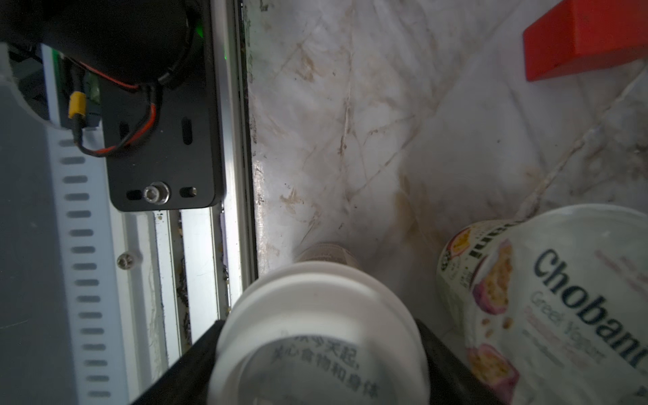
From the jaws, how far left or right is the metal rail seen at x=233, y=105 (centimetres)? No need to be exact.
left 6 cm

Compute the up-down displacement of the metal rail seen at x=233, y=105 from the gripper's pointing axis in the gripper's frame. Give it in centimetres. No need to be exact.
up 7 cm

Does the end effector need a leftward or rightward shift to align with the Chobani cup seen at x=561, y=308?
right

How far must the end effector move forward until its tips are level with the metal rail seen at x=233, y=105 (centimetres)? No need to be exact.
10 cm

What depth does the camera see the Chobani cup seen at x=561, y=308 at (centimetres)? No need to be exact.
9 cm

